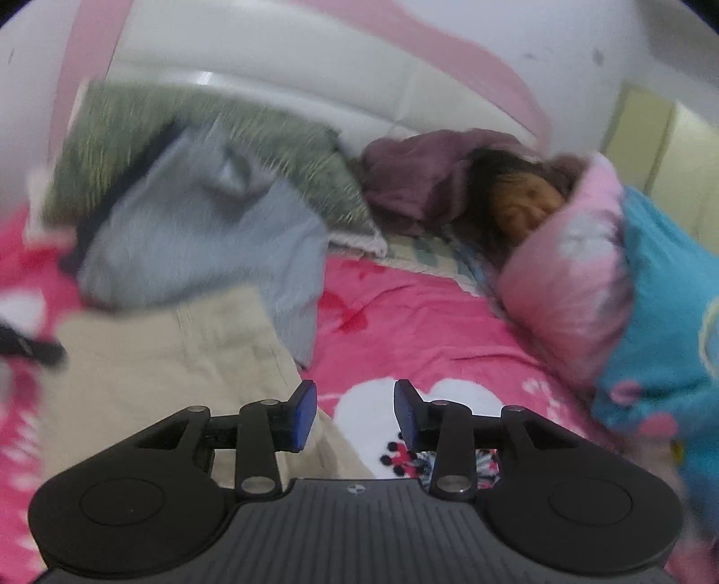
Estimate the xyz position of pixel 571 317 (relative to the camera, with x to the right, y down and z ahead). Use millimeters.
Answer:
(312, 15, 417)

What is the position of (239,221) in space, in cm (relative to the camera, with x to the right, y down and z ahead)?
(-12.9, -9.4, 34.8)

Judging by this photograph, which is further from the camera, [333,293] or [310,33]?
[310,33]

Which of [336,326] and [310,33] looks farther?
[310,33]

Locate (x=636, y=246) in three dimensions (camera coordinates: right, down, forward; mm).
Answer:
(403, -88, 353)

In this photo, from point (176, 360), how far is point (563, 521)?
0.257m

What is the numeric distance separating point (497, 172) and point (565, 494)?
65.1 cm

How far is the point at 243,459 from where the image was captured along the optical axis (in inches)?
2.59

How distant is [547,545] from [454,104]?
95.9 cm

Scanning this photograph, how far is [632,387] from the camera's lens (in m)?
0.307

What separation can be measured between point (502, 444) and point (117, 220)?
36.7 cm

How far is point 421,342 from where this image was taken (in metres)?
0.406

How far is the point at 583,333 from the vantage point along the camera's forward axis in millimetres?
396

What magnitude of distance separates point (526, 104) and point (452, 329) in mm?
963

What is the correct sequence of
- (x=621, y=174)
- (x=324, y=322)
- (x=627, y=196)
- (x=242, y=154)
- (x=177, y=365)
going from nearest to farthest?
1. (x=177, y=365)
2. (x=242, y=154)
3. (x=324, y=322)
4. (x=627, y=196)
5. (x=621, y=174)

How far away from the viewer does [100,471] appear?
0.049 meters

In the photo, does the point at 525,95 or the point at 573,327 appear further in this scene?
the point at 525,95

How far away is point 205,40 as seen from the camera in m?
0.422

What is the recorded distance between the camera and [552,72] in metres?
0.939

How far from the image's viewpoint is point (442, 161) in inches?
23.93

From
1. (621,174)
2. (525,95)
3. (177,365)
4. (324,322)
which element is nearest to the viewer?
(177,365)

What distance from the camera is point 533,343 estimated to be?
49.3 centimetres

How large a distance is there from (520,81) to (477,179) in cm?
63.0
